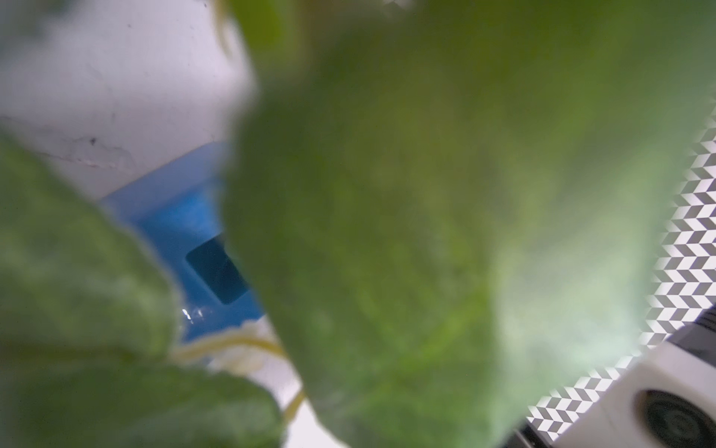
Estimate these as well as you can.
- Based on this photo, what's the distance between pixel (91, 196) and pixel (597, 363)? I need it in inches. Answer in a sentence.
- The distance of pixel (91, 196) from pixel (597, 363) is about 6.7 inches.
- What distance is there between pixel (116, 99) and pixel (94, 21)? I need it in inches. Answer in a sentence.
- The distance of pixel (116, 99) from pixel (94, 21) is about 0.9 inches.
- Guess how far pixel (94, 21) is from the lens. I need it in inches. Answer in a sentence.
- The estimated depth of pixel (94, 21) from the camera is 3.4 inches.
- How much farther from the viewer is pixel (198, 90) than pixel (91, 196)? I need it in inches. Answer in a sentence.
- Behind pixel (91, 196), at a greater camera distance, sits pixel (198, 90), by 1.4 inches.
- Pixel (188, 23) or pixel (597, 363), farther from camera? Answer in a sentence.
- Depth comparison of pixel (188, 23) and pixel (597, 363): the farther is pixel (188, 23).
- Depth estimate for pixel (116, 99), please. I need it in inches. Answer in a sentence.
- The depth of pixel (116, 99) is 3.6 inches.
